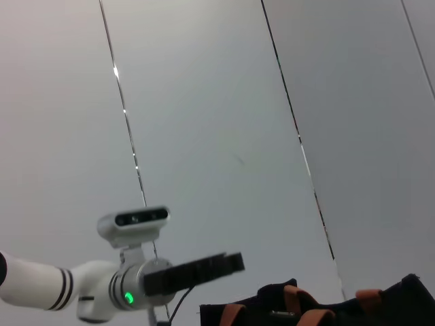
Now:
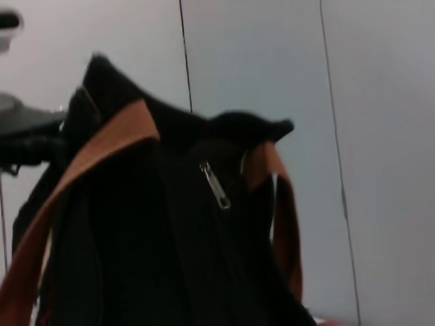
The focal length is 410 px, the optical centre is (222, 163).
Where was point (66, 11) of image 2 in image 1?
[179, 87]
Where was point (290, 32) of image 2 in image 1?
[388, 63]
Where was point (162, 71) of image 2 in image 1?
[268, 117]
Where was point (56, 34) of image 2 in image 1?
[175, 108]
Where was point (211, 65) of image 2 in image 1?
[313, 103]
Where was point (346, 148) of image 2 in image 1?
out of view
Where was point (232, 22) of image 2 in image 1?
[327, 60]
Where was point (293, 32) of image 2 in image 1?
[391, 61]
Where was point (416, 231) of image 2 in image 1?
out of view
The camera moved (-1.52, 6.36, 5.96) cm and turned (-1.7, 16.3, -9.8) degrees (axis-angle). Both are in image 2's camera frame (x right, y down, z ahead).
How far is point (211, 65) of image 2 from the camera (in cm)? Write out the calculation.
Same point in image 1: (313, 103)
Lens distortion: small
Corrected for the turn = (313, 103) rotated by (1.7, -16.3, 9.8) degrees = (205, 98)
Parallax in y = 98 − 65 = 33 px
Pixels from centre = 98 − 163 = -65 px
Depth = (focal length × move down − pixels from centre × move ahead) / parallax = (410 × 6.36 − (-65) × 5.96) / 33 = (2607.6 − (-387.4)) / 33 = 2995 / 33 = 90.8 cm
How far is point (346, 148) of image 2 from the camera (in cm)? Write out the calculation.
Same point in image 1: out of view, so can't triangulate
Estimated depth ≈ 64.5 cm
